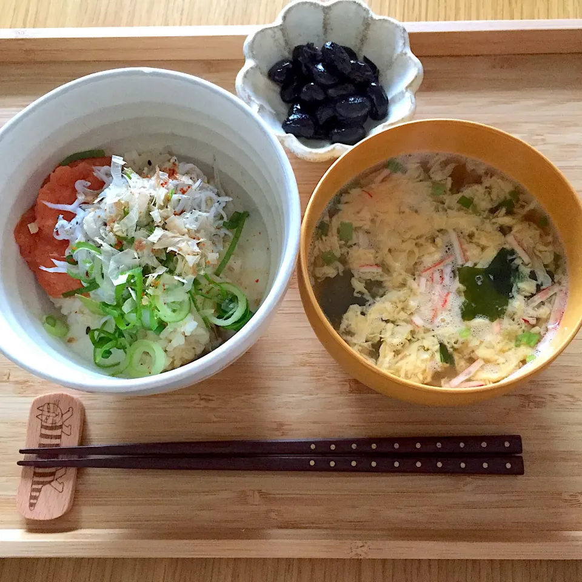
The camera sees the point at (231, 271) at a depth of 15 in.
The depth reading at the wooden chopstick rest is 15 in.
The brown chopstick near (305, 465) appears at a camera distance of 15 in.
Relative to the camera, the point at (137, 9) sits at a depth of 18 in.
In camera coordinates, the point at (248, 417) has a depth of 15 in.
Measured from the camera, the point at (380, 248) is 16 in away.
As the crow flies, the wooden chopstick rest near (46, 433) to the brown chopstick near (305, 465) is 5 in.
